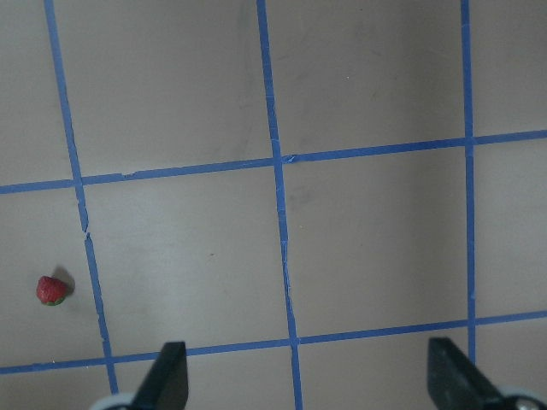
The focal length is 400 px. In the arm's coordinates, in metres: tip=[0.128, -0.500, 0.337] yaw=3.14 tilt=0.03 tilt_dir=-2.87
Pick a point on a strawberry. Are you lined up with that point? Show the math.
Strawberry: pixel (52, 290)
Going straight down, the gripper lands at: (279, 226)
Error right in the picture ≈ -0.277 m
Error up in the picture ≈ -0.067 m
Picture right, in the arm's axes = (cos(yaw), sin(yaw)) = (cos(3.14), sin(3.14)) = (-1.000, 0.002)
Picture up, in the arm's axes = (-sin(yaw), cos(yaw)) = (-0.002, -1.000)
Move = error right × picture right + error up × picture up = -0.277 × (-1.000, 0.002) + (-0.067) × (-0.002, -1.000) = (0.277, 0.066) m
Target = tip + move = (0.128, -0.500) + (0.277, 0.066) = (0.405, -0.434) m
Length of the move = √(0.277² + 0.066²) = 0.285 m
Lined up (within 0.02 m)? 0.285 ≥ 0.02, so no
